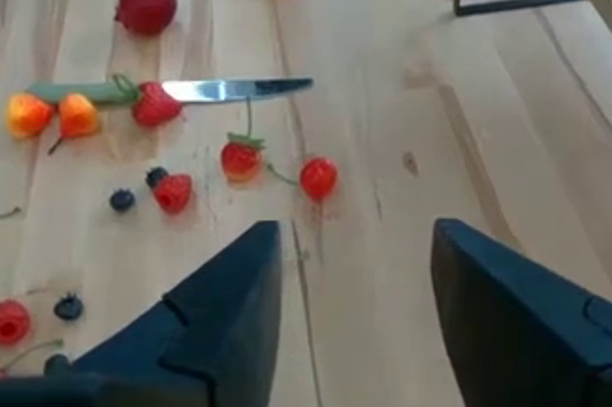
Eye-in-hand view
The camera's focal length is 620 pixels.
Figure out the distance from the fingertips to the small strawberry near [157, 108]. Report lengths in millimetres.
=> 349
Do we move right or left to line up with the knife?
=> left
Distance from the jaw tips to the knife along the approach axis in millimetres?
=> 355
